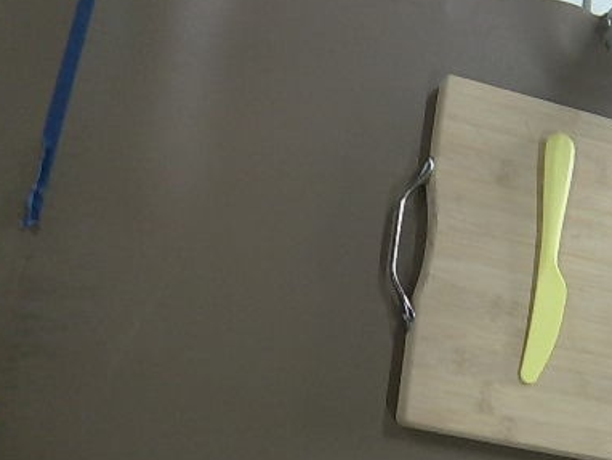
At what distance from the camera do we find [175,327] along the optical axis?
1.486ft

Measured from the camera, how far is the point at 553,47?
1.852 ft

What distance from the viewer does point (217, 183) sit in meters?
0.49

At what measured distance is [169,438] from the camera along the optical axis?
17.02 inches

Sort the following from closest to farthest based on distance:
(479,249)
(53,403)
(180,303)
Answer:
(53,403) < (180,303) < (479,249)

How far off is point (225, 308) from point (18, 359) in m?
0.12

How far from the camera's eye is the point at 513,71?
0.55 metres

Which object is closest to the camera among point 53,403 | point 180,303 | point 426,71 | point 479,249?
point 53,403

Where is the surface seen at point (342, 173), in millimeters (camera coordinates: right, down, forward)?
(24, -37, 503)

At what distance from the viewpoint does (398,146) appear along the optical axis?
51.7 cm

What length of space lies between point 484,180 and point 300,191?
126mm

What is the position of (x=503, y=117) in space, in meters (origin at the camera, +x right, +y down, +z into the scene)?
(0.139, -0.079, 0.523)

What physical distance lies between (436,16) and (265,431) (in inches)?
12.69

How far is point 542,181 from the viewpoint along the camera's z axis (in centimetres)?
51.2

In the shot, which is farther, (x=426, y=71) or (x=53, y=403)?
(x=426, y=71)

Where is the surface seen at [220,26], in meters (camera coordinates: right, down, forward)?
(-0.057, -0.136, 0.520)

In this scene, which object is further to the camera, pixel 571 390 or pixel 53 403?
pixel 571 390

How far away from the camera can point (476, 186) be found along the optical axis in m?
0.50

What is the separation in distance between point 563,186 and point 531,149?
0.03 m

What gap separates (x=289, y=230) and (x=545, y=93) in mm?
224

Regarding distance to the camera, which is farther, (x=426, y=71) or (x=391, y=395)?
(x=426, y=71)

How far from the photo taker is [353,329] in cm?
47.1

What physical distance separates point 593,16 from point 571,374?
287 millimetres
